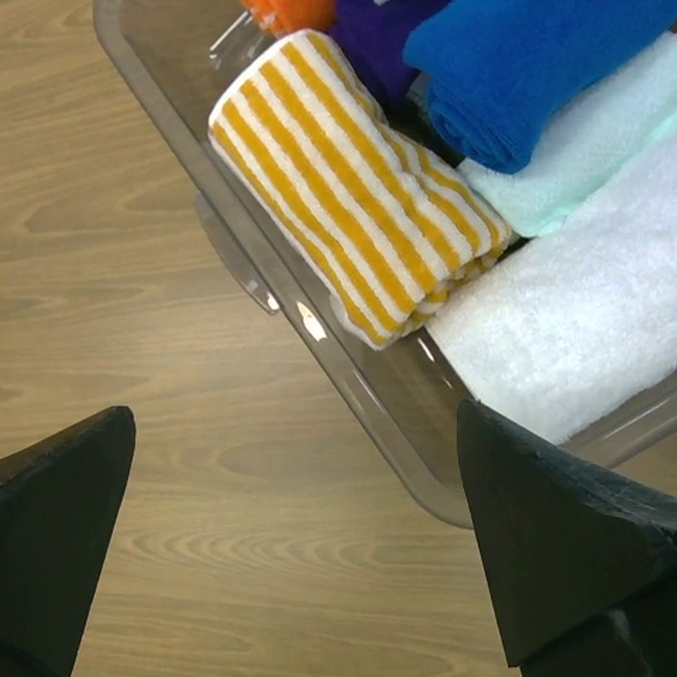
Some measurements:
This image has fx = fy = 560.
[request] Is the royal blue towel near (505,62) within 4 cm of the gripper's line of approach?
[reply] No
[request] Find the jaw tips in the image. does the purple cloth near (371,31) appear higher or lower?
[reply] Higher
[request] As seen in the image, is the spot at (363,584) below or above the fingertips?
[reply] Below
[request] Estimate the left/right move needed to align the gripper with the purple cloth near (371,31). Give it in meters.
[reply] Right 0.041 m
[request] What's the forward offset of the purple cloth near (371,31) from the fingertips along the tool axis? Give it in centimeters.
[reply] 26.6 cm
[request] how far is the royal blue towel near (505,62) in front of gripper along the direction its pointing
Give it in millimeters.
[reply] 171 mm
